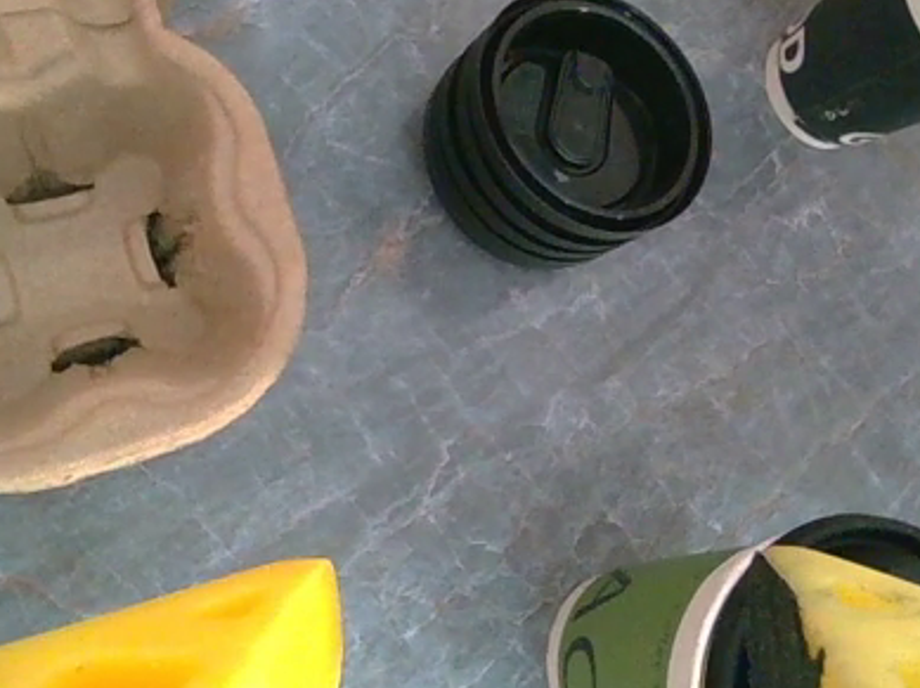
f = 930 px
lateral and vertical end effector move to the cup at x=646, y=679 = right 3 centimetres / down 14 centimetres
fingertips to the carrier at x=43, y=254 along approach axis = 15 centimetres
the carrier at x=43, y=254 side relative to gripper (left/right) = left
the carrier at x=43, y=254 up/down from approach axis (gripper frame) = down 4 centimetres
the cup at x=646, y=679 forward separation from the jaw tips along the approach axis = 11 centimetres
